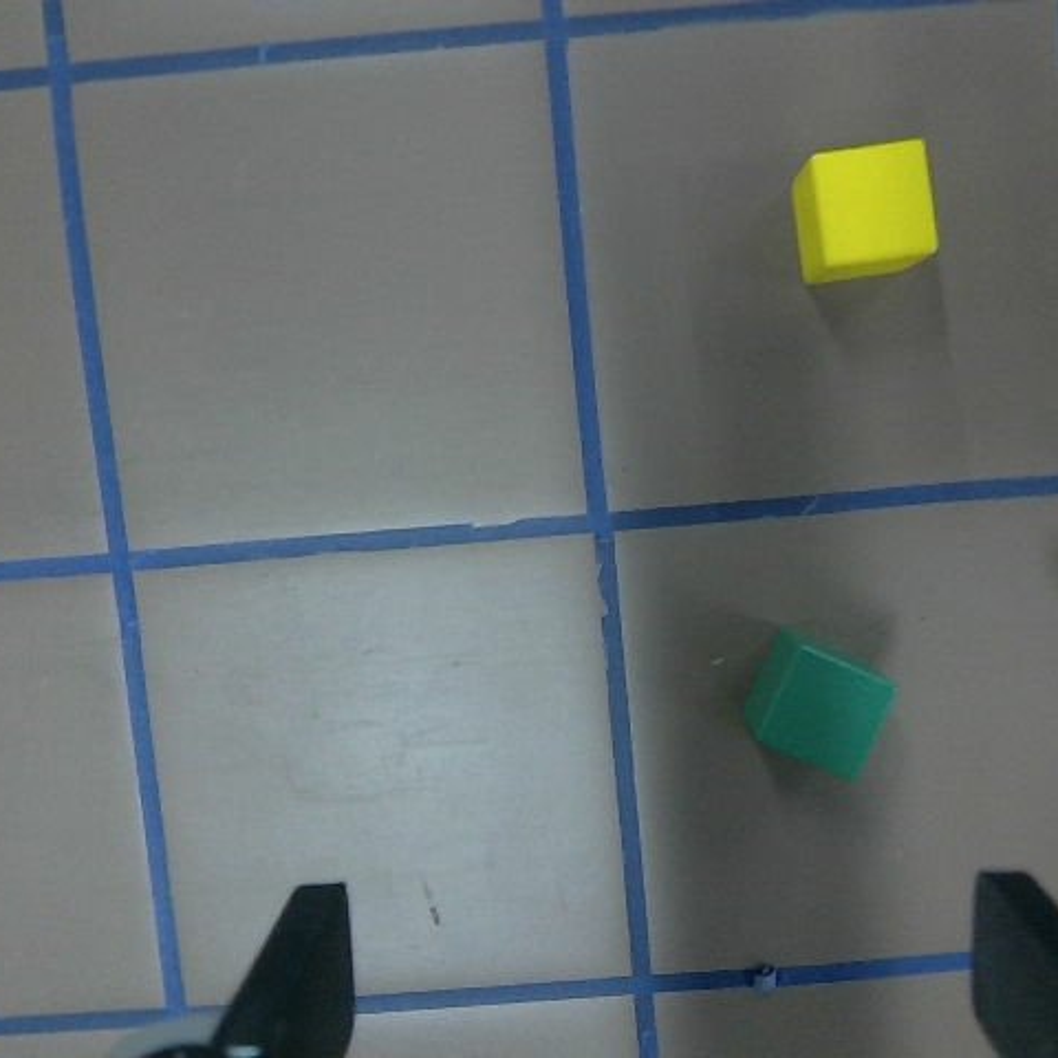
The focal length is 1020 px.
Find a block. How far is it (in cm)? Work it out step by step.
Position in the image: (865, 210)
Edge pixels: (797, 221), (933, 201)
Size in the image = sqrt((933 - 797)**2 + (221 - 201)**2) = 137 px
Physical size ~ 5.8 cm
Depth = focal length * physical size / size in the image = 1020 * 5.8 / 137 = 43.2 cm
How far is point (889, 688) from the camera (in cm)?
45.6
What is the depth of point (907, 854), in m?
0.514
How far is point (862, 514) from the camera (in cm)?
50.1
